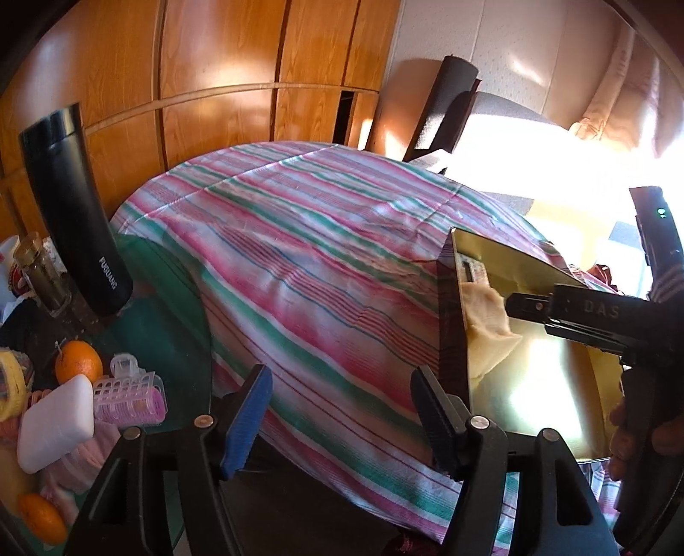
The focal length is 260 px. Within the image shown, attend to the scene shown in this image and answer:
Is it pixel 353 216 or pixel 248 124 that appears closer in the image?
pixel 353 216

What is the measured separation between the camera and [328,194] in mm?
411

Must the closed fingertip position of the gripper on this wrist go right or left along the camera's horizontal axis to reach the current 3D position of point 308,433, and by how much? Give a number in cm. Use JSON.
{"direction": "left", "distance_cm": 2.3}

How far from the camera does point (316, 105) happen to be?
791 millimetres

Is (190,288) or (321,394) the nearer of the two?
(321,394)

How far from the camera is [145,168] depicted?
419mm

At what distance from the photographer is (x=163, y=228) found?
0.943 ft

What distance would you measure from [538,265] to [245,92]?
2.608ft

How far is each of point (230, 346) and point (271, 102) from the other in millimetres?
777

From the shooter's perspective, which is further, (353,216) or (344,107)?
(344,107)

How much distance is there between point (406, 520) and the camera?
13.7 centimetres

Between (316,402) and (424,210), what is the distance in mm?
377

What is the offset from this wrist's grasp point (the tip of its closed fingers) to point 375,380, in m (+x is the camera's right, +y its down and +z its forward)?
(0.029, 0.031, 0.072)

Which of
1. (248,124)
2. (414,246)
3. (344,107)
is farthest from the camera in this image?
(344,107)

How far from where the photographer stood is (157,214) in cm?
31.5

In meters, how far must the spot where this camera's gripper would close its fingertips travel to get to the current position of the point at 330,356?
0.083

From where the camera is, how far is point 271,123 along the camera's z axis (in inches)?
26.88

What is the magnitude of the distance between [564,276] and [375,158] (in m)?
0.481

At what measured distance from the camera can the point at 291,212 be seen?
355 mm

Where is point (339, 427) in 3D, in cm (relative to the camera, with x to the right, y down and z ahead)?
(0.0, 9.3, 17.5)

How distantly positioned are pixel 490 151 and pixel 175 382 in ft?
3.792

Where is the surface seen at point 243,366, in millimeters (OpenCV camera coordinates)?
(-78, 55, 200)

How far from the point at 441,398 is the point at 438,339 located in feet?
0.554

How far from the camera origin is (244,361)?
20.1cm

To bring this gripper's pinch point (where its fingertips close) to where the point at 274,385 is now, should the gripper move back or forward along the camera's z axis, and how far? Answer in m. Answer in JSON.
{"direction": "forward", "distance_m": 0.058}

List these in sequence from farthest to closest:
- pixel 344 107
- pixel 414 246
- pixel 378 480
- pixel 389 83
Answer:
pixel 389 83, pixel 344 107, pixel 414 246, pixel 378 480

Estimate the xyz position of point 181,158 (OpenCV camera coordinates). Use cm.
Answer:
(-39.3, -35.1, 49.6)
